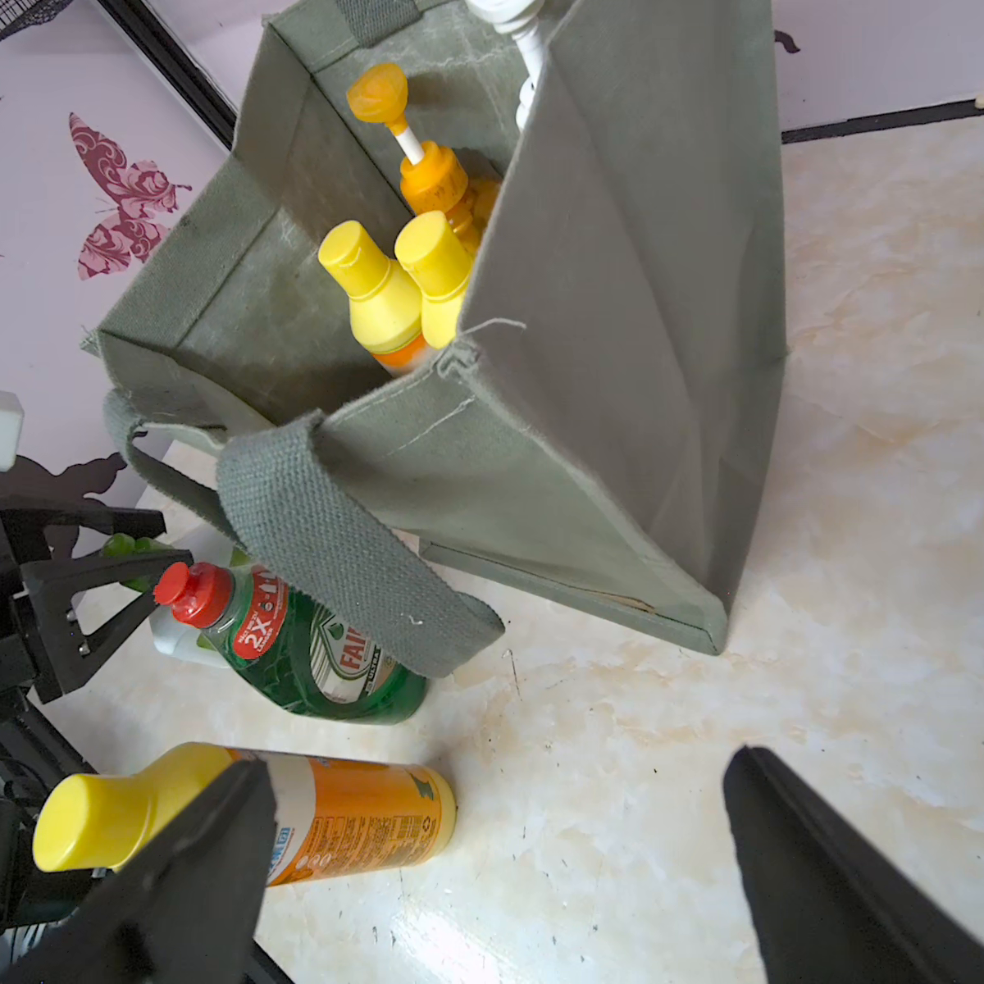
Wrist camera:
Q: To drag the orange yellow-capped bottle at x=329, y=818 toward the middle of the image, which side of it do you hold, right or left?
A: right
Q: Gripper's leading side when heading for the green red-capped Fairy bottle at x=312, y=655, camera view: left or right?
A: left
